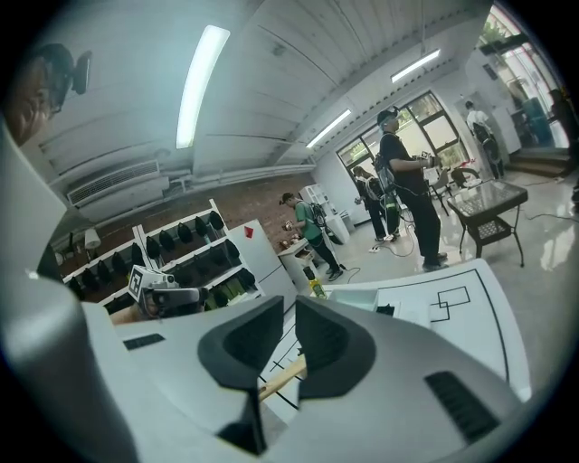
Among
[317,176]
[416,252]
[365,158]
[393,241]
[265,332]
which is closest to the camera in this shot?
[265,332]

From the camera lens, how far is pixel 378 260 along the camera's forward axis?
1.843 metres

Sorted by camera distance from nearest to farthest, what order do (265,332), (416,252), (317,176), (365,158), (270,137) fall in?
(265,332) → (416,252) → (270,137) → (365,158) → (317,176)

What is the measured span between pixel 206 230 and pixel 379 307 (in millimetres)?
1736

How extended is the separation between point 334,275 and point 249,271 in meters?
1.380

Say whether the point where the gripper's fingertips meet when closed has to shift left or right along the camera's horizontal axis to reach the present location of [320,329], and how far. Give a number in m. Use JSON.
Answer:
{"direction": "right", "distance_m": 0.026}

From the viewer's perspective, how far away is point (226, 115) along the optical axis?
1416 millimetres

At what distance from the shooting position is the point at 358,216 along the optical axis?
12.767ft

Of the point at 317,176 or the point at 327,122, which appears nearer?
the point at 327,122

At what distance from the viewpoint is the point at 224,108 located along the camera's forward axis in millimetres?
1303

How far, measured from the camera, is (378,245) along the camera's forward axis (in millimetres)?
2231

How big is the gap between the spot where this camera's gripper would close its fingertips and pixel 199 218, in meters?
1.742

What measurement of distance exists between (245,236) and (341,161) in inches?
142.39

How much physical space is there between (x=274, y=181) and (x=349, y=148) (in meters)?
2.533

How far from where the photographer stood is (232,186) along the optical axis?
102.99 inches

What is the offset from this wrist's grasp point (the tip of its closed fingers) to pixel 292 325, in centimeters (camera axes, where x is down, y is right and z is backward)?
(37.9, 1.7, -42.7)

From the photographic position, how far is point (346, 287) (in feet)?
2.054

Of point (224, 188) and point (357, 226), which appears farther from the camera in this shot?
point (357, 226)

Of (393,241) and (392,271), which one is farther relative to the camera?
(393,241)

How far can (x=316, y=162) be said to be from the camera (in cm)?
417.7

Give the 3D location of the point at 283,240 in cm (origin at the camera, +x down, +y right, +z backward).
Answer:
(24.2, -14.9, -301.8)

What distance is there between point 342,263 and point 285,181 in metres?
2.580

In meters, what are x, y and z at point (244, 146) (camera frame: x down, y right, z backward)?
(-1.547, -0.855, -2.267)

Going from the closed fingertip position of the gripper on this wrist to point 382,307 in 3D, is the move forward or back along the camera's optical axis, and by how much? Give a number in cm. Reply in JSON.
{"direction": "forward", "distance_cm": 19.3}

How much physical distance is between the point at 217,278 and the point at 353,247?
8.505ft

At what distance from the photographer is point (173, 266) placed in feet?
3.845

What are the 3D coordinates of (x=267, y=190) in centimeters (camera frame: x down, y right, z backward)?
(-93.0, -54.9, -316.4)
